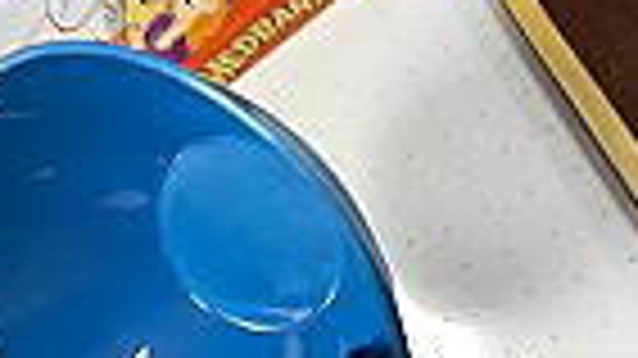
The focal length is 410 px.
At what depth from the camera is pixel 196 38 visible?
0.318m

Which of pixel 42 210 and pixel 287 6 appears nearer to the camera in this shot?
pixel 42 210

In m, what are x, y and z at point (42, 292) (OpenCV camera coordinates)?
(-0.124, 0.051, 0.182)

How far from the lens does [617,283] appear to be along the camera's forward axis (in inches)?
8.14

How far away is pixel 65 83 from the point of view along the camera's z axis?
0.423 feet

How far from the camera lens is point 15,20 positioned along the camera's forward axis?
1.974 ft

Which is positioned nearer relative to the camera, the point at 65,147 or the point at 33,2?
the point at 65,147

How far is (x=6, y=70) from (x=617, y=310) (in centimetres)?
27.3

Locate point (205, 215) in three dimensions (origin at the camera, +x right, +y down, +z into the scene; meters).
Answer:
(-0.053, 0.017, 0.190)

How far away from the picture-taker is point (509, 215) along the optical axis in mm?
237

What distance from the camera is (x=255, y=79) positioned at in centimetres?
35.0

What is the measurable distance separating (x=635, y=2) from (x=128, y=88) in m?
1.081

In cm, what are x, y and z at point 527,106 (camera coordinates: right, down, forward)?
(12.0, -4.2, 23.7)

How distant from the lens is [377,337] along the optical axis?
0.329ft

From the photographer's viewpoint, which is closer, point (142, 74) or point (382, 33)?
point (142, 74)

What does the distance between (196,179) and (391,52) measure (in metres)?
0.170

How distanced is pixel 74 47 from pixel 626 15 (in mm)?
1076

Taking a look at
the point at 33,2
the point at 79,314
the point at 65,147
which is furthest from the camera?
the point at 33,2

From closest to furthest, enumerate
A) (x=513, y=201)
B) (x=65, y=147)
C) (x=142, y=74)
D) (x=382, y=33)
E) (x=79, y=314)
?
(x=142, y=74)
(x=65, y=147)
(x=79, y=314)
(x=513, y=201)
(x=382, y=33)

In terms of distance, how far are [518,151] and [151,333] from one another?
0.221m

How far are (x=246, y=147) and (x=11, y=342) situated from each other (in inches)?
5.34

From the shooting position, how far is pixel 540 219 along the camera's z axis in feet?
0.748

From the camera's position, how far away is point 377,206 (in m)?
0.283
